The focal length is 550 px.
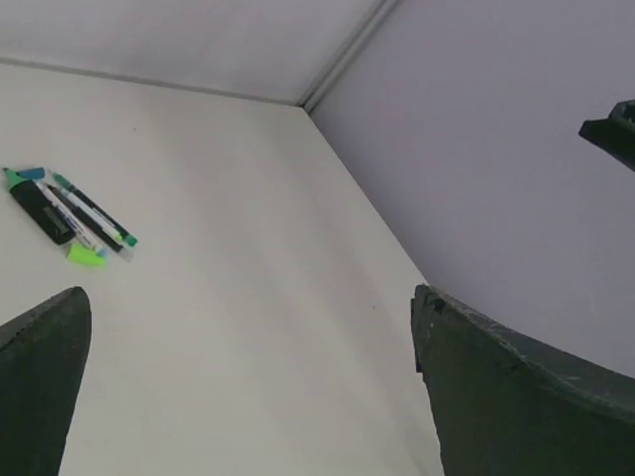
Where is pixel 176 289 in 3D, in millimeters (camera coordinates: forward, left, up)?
(568, 151, -55)

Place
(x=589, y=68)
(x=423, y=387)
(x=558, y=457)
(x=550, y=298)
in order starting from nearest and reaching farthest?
(x=558, y=457)
(x=423, y=387)
(x=589, y=68)
(x=550, y=298)

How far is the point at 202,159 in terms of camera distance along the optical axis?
2.433 feet

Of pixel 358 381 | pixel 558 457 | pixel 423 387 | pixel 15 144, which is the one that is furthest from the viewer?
pixel 423 387

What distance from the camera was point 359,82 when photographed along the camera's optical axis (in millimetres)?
1028

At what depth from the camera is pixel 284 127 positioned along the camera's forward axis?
947 mm

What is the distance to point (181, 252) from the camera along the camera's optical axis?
0.606m

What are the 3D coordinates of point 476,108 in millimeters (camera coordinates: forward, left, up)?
(906, -251, 207)

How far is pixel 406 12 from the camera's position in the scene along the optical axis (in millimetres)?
963

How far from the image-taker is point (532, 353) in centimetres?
10.1

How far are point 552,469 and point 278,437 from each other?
1.592ft

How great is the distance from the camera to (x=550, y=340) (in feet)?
2.842

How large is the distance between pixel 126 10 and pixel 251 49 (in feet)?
0.781

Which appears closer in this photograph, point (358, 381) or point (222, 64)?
point (358, 381)

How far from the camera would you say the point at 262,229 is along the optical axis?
728mm

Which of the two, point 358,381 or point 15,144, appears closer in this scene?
point 15,144

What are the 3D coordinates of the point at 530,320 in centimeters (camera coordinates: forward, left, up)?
(88.0, -32.2, -12.6)

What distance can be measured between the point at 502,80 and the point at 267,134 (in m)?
0.374

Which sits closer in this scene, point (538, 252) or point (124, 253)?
point (124, 253)

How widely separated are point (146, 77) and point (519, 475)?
0.803m

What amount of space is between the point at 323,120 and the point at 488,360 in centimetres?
101.2

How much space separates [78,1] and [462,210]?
652 millimetres

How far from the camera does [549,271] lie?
85.9 centimetres
